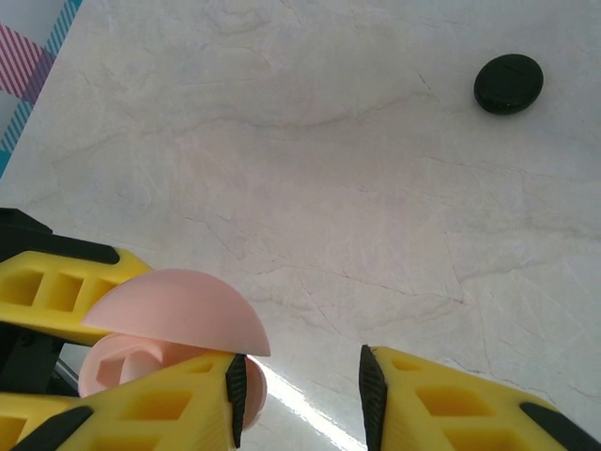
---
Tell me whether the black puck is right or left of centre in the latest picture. right
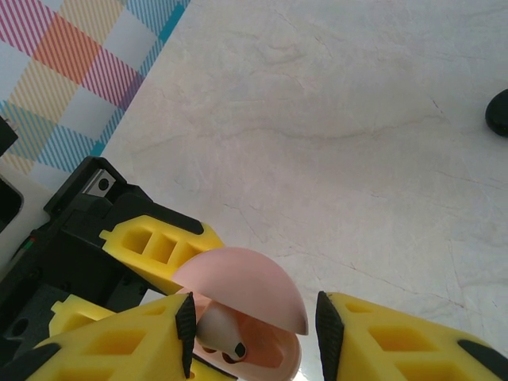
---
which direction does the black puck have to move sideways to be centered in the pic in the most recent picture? left
